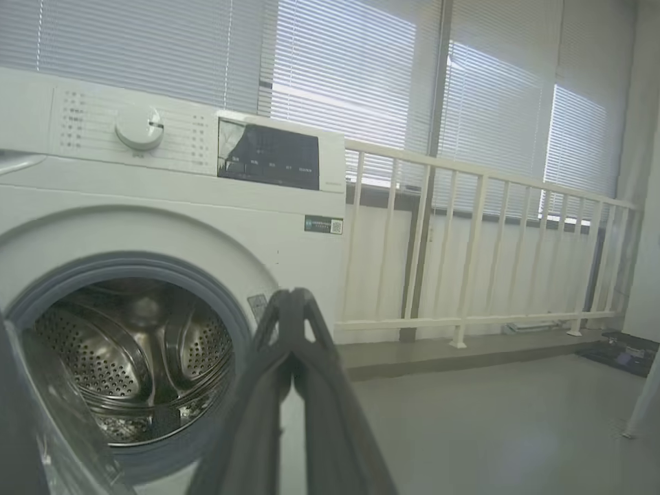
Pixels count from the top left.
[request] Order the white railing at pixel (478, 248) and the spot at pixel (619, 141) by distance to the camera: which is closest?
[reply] The white railing at pixel (478, 248)
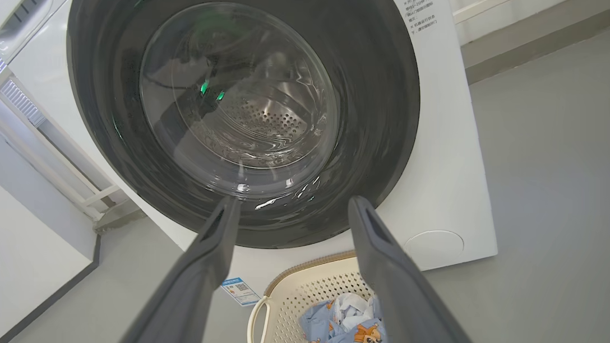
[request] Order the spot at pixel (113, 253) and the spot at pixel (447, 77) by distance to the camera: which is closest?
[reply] The spot at pixel (447, 77)
